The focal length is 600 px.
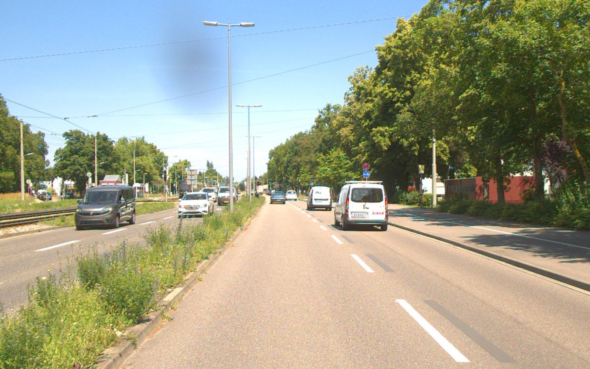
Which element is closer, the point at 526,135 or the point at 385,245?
the point at 385,245

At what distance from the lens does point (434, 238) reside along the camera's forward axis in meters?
18.9

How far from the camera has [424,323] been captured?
7005 millimetres

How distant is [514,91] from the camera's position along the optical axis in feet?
81.9

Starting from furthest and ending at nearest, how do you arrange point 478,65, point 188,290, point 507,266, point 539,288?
point 478,65, point 507,266, point 539,288, point 188,290

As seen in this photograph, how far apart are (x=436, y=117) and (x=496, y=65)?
13918mm

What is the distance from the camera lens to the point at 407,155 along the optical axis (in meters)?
57.5

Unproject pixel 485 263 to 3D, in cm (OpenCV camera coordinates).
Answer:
(408, 160, 1272)

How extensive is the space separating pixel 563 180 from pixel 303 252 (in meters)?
13.5

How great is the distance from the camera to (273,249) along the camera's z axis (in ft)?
50.5

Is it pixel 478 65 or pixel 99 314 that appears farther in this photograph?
pixel 478 65

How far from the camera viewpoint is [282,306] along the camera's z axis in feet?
26.0

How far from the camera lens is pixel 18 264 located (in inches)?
529

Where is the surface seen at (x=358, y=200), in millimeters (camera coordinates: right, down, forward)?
(2355, 559, 22149)

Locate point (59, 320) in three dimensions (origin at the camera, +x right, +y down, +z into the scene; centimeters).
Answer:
(-217, 119, 553)

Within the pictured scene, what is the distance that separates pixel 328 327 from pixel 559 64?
19.9m

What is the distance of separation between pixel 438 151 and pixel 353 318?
4787 cm

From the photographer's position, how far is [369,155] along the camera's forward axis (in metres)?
57.2

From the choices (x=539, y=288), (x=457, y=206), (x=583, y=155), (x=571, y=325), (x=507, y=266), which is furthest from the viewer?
(x=457, y=206)

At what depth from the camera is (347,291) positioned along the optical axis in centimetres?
916

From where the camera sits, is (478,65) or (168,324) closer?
(168,324)

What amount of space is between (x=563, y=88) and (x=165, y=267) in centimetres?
1977

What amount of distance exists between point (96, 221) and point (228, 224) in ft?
29.4
